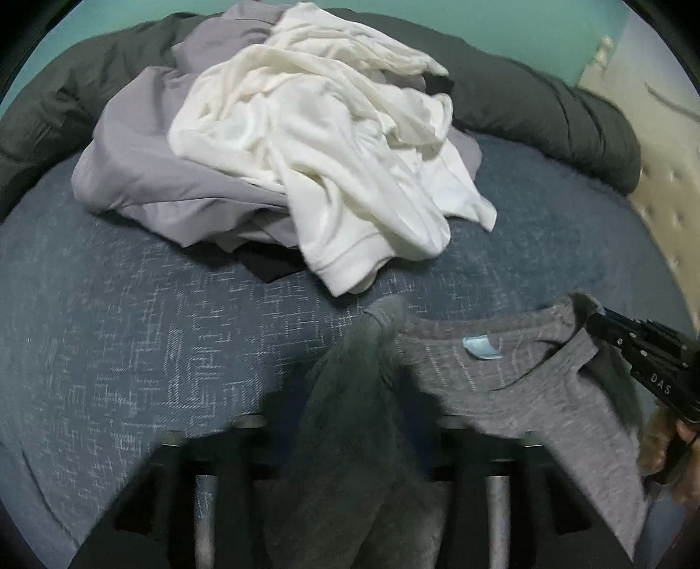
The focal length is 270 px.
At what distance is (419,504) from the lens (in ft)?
0.388

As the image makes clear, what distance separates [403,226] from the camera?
0.501 feet

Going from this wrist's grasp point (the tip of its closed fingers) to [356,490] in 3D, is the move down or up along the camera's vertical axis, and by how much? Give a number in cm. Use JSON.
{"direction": "down", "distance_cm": 7.0}

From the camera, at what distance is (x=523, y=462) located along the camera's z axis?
56 millimetres

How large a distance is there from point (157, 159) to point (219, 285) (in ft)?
0.323

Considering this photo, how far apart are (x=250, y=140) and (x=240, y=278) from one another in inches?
3.66

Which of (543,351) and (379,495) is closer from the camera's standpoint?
(379,495)

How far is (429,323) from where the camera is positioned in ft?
0.590

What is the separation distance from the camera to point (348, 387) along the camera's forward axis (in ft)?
0.488

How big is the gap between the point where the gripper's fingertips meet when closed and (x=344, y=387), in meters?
0.025

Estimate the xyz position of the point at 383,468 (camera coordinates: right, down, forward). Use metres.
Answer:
(0.019, 0.096, 0.127)

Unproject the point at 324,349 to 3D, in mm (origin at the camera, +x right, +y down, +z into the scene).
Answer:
(-15, 33, 164)

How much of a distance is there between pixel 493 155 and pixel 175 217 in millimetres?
439

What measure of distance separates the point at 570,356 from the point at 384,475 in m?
0.192

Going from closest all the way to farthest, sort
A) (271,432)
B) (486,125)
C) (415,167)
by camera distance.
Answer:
(271,432) < (415,167) < (486,125)

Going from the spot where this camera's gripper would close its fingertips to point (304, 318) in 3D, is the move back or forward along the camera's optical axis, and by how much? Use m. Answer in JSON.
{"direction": "forward", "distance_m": 0.041}

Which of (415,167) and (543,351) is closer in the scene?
(543,351)

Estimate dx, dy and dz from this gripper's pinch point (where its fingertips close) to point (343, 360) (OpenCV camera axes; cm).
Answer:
(-0.3, 0.3, 2.5)

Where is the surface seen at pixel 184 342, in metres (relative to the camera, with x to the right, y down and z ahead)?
(-0.105, 0.029, 0.147)

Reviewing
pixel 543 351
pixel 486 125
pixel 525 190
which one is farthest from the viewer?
pixel 486 125

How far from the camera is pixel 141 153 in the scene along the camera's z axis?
12.0cm

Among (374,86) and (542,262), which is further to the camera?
(542,262)

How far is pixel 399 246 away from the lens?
0.163 meters

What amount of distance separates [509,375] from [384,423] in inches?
4.12

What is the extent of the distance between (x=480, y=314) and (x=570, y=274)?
17.5cm

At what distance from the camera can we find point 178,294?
6.38 inches

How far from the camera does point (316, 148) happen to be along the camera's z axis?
5.22 inches
